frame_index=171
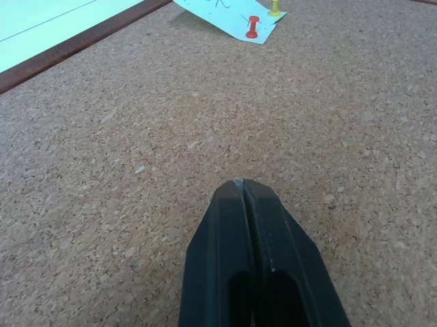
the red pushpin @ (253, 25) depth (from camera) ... 175mm
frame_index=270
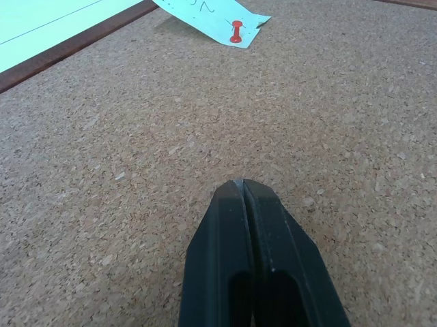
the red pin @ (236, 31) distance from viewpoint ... 179mm
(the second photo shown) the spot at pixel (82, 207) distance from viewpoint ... 106mm
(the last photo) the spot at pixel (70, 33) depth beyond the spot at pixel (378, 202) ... 132mm
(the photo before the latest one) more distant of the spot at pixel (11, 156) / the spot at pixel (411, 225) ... The spot at pixel (11, 156)
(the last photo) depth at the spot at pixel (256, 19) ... 197mm
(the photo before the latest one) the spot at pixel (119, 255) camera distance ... 94mm
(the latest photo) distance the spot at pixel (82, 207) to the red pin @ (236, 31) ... 146mm
